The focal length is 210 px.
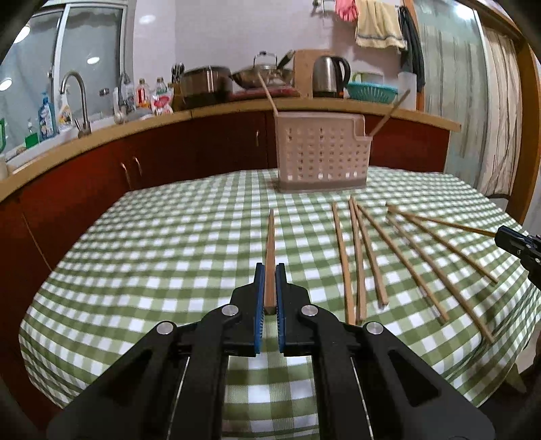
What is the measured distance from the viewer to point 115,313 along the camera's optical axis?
15.7 centimetres

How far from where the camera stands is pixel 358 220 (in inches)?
11.38

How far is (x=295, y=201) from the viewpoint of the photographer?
36.1cm

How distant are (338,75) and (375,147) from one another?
0.383 m

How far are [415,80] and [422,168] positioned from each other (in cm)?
51.3

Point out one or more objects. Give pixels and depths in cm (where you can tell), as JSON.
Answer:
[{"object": "single wooden chopstick", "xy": [271, 244]}, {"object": "green checked tablecloth", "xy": [152, 254], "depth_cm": 24.8}, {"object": "beige perforated utensil holder", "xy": [321, 152], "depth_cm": 35.2}]

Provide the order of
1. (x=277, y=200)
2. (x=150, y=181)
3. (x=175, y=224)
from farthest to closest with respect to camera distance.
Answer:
1. (x=150, y=181)
2. (x=277, y=200)
3. (x=175, y=224)

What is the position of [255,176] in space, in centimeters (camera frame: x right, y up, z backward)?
(-3.5, 9.8, -48.1)

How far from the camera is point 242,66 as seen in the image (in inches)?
44.06

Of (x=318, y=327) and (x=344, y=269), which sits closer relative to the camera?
(x=318, y=327)

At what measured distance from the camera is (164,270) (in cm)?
21.9

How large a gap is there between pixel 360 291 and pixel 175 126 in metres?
0.870

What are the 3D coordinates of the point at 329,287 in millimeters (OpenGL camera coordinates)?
(58, -68, -192)

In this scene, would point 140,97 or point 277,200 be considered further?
point 140,97

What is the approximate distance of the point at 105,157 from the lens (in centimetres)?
46.4

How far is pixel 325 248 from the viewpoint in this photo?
24.7 cm

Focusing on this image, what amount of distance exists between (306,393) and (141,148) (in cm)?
77.8

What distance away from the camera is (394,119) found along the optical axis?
589 mm
